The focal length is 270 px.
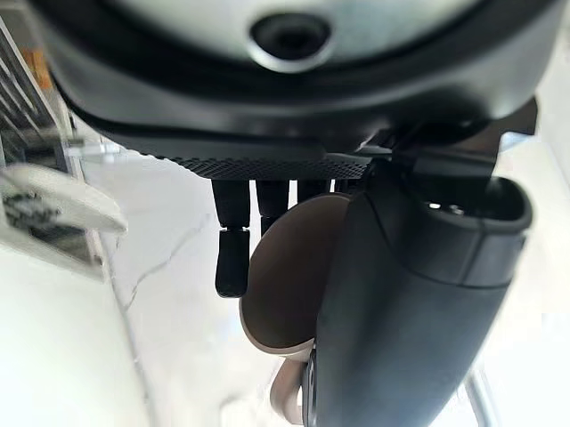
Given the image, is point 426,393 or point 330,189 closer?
point 426,393

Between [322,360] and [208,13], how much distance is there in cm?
8.2

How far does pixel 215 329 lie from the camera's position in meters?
0.71

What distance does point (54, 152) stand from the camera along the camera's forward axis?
0.52 meters

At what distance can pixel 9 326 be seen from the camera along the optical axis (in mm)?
224

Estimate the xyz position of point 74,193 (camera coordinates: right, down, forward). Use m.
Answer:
(-0.299, -0.043, 0.359)

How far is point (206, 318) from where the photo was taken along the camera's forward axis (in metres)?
0.71

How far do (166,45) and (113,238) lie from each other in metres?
0.75

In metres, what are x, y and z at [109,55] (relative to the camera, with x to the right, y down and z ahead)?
(-0.031, -0.028, 0.044)

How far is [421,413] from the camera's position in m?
0.07

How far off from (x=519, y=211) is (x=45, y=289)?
0.44 meters

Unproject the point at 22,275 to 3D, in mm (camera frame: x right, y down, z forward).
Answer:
(-281, 51, 272)

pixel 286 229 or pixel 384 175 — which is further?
pixel 286 229

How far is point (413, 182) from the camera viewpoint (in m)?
0.05

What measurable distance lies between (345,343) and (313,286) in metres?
0.07

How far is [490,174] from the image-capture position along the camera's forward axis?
52mm

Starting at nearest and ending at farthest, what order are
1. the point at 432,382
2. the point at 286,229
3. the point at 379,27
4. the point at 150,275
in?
1. the point at 379,27
2. the point at 432,382
3. the point at 286,229
4. the point at 150,275

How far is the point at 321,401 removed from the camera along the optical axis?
0.270ft

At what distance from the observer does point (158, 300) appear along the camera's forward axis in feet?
2.20

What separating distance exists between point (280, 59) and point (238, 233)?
4.45 inches

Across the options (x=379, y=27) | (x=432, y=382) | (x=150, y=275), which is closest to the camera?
(x=379, y=27)

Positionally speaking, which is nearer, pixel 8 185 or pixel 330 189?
pixel 330 189

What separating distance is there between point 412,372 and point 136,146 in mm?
82
